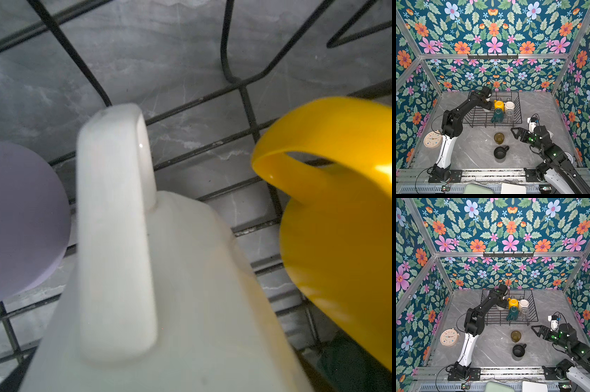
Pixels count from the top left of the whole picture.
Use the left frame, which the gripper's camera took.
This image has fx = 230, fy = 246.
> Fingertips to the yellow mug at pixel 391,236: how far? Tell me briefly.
Estimated at 82 mm.
